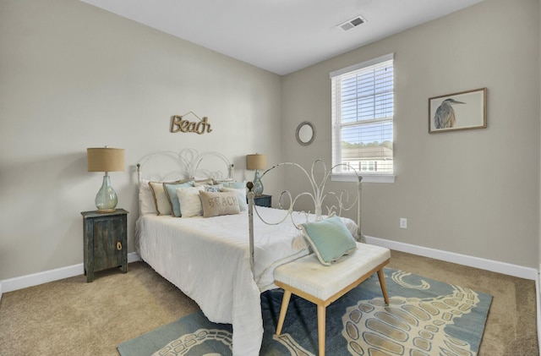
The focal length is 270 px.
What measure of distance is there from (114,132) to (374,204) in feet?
11.0

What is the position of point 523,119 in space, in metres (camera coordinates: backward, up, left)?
(-2.59, 0.56, -2.43)

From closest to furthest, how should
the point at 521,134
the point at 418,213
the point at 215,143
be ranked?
the point at 521,134 → the point at 418,213 → the point at 215,143

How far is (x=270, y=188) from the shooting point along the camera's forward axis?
4.72 meters

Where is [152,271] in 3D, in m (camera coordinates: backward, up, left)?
(-2.91, -1.00, 1.27)

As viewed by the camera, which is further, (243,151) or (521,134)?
(243,151)

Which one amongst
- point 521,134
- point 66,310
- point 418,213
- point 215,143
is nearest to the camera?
point 66,310

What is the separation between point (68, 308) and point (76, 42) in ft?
8.30

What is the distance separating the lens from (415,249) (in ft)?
11.0

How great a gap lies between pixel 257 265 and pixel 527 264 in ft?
8.97

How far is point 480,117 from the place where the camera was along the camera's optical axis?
9.23 ft

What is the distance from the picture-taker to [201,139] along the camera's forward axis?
149 inches

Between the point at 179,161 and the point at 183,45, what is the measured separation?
1.52 m

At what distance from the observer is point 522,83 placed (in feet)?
8.48

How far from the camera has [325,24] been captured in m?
3.18

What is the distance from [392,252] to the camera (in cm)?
344

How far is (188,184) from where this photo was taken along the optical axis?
3.22 meters

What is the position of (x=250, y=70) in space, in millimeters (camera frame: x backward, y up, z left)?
(-4395, 1746, 323)

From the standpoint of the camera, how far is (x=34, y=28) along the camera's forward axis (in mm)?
2543

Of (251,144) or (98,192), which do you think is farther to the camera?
(251,144)

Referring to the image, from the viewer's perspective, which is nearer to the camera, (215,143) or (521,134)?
(521,134)

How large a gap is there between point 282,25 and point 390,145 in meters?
2.02

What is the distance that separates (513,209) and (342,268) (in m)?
2.17
